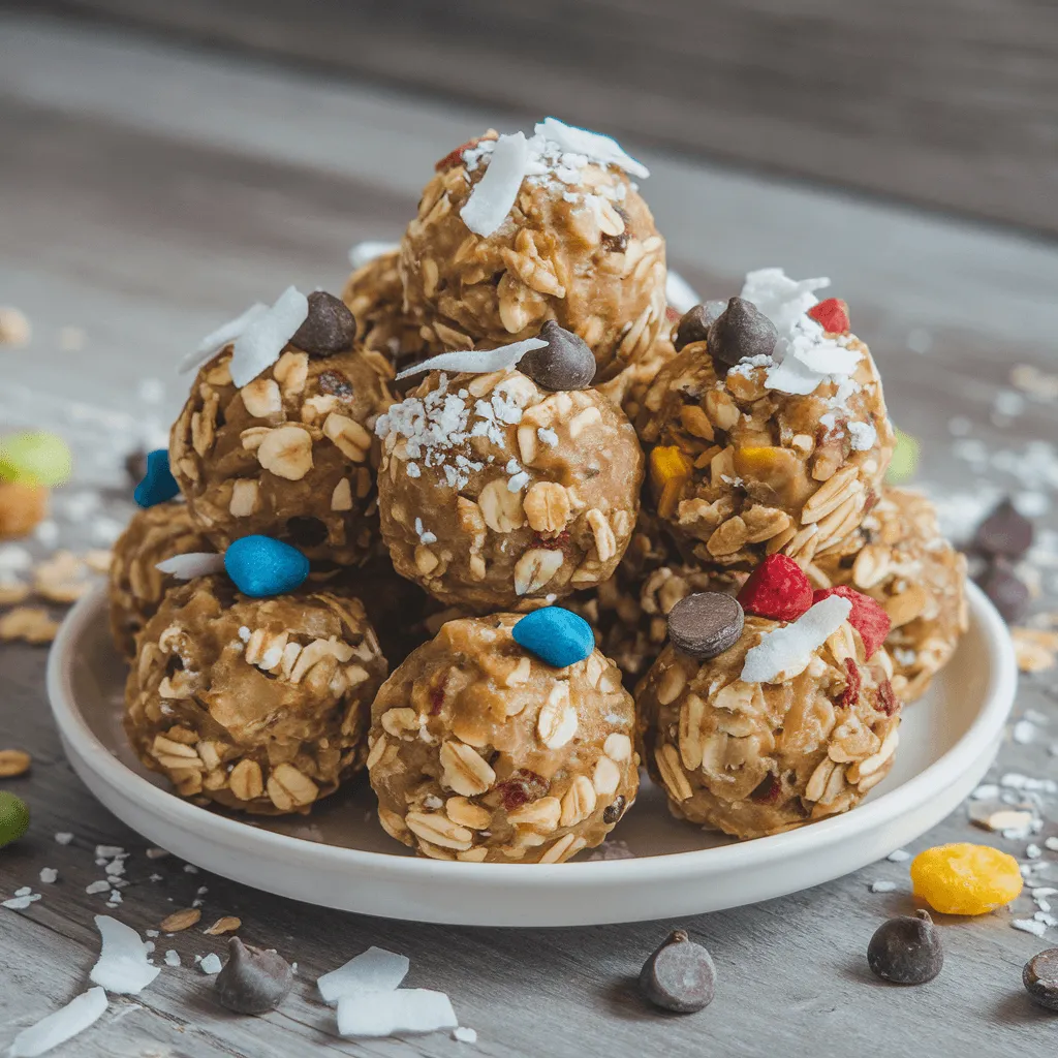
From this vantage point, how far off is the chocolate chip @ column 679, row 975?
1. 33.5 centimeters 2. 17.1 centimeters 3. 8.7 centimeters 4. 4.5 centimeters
1
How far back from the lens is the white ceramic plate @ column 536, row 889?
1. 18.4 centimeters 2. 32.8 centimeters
2
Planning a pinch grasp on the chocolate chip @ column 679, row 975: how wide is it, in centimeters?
1.2 centimeters.
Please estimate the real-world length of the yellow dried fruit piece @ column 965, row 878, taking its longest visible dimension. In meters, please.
0.019 meters.
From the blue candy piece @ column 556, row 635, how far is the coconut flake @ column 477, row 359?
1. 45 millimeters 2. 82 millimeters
1
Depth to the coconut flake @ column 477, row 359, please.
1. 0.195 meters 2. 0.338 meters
2
